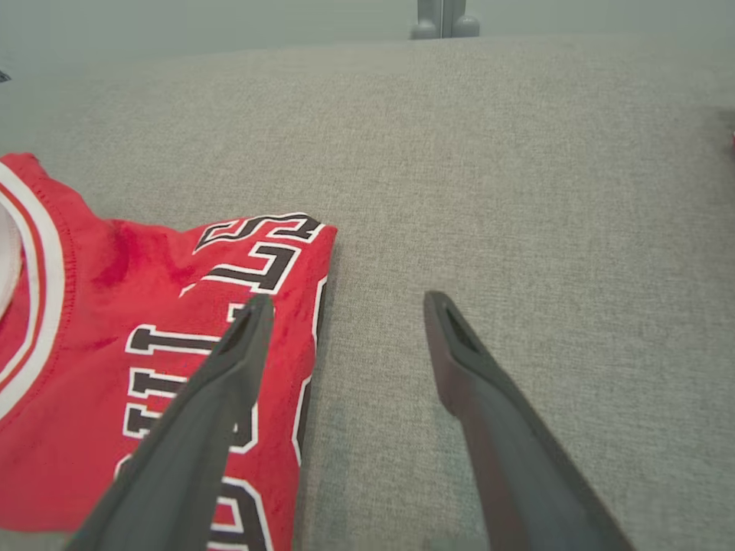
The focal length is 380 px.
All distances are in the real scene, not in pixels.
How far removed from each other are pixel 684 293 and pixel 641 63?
0.626 ft

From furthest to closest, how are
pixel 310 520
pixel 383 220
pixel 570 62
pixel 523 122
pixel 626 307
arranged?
pixel 570 62 → pixel 523 122 → pixel 383 220 → pixel 626 307 → pixel 310 520

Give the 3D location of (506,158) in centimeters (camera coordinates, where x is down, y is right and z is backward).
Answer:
(-6.9, 8.2, -22.9)

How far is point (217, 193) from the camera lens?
238mm

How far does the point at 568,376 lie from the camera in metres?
0.166

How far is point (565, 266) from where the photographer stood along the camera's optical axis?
191mm

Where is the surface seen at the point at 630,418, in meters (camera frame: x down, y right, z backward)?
(0.057, 0.105, -0.157)

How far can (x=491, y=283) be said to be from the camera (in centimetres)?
18.9

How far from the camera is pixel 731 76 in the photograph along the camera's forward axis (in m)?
0.260

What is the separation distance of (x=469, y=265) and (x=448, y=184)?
0.180ft

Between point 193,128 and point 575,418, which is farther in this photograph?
point 193,128

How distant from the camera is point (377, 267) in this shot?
20.0 cm

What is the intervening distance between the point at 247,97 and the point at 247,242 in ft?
0.564

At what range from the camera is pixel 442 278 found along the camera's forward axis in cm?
19.3

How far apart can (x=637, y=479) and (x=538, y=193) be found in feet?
0.457

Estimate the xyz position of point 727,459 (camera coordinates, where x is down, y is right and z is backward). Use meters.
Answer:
(0.070, 0.138, -0.148)

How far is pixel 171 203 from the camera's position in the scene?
239 mm

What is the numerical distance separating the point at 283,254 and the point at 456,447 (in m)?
0.114

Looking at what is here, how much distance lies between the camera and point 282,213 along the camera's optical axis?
0.736 feet

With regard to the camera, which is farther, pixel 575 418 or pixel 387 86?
pixel 387 86

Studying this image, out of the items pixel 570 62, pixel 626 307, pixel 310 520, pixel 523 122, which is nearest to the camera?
pixel 310 520

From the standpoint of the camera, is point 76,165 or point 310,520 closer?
point 310,520

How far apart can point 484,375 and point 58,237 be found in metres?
0.200
